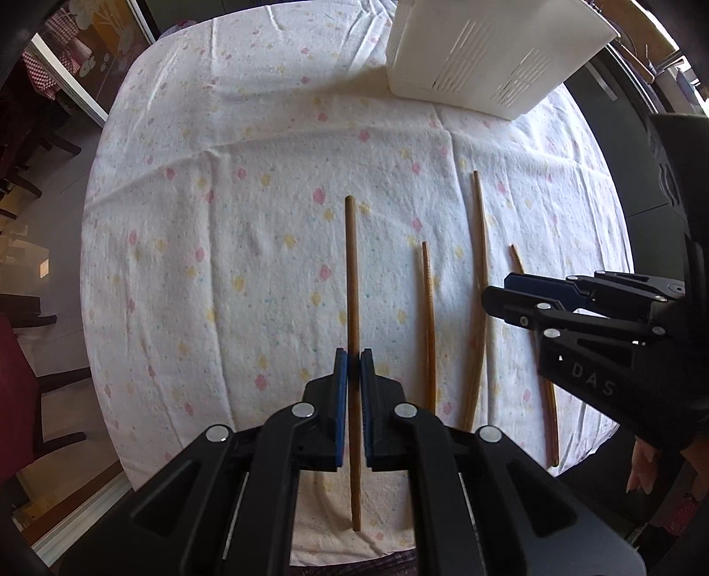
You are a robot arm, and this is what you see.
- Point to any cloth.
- <222, 222>
